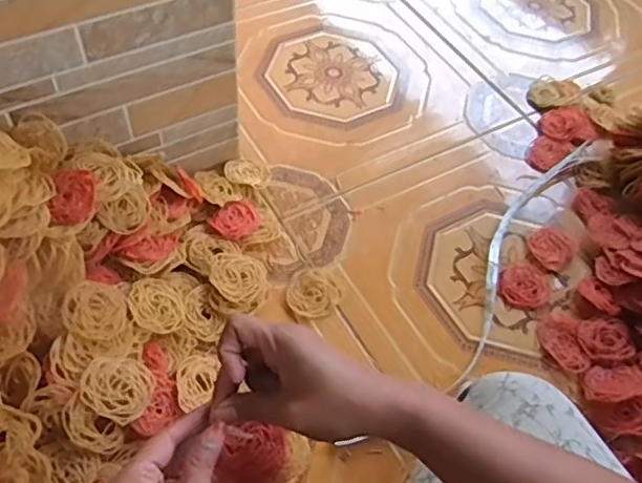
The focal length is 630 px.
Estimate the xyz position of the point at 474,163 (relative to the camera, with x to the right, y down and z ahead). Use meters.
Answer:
(0.201, -0.102, 0.825)

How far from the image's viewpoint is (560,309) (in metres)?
0.706

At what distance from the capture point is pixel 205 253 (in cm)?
69.9

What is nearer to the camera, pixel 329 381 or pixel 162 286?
pixel 329 381

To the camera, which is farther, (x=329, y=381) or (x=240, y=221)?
(x=240, y=221)

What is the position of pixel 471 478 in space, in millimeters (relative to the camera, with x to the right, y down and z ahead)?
(98, 155, 412)

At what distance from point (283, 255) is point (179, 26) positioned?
0.269 metres

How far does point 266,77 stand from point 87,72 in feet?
1.174

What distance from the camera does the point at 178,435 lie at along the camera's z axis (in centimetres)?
42.4

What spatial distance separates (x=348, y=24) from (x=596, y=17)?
424 mm

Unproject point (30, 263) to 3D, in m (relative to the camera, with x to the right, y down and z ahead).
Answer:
(-0.265, 0.020, 0.577)

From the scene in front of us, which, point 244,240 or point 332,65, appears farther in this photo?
point 332,65

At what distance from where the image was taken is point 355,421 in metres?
0.411

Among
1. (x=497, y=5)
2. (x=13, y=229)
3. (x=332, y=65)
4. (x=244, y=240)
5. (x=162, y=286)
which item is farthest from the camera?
(x=497, y=5)

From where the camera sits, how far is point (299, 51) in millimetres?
946

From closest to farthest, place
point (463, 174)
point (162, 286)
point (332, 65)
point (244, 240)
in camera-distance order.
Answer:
point (162, 286) → point (244, 240) → point (463, 174) → point (332, 65)

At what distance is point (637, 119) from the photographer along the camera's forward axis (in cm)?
80.3

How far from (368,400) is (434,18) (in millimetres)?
797

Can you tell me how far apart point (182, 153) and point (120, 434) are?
1.068 ft

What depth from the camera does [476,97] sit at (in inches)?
36.32

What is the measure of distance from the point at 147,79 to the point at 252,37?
0.381 m

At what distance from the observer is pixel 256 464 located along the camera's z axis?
1.604ft

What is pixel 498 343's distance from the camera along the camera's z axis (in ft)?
2.230
